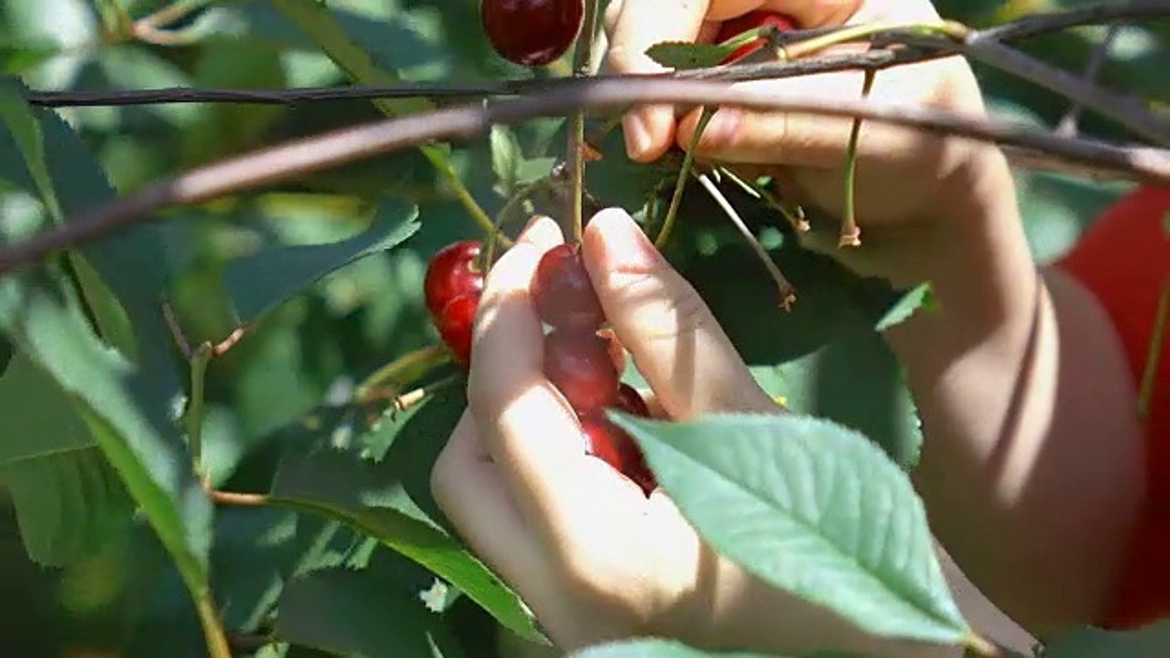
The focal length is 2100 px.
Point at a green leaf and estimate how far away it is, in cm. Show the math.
Pixel: (810, 516)
Edge pixels: (616, 417), (967, 629)
Size in the image = √((967 − 616)² + (629 − 417)²) = 410 px
Actual size ≈ 7.0 cm
Depth = focal length × actual size / size in the image = 2100 × 7.0 / 410 = 35.9 cm
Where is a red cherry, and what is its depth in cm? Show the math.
Pixel: (565, 291)
Edge pixels: (551, 249), (580, 328)
Size in the image = √((580 − 551)² + (328 − 249)²) = 84 px
Actual size ≈ 2.1 cm
Depth = focal length × actual size / size in the image = 2100 × 2.1 / 84 = 52.5 cm
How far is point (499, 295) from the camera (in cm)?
51.2
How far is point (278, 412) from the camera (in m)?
0.631
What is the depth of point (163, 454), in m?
0.379
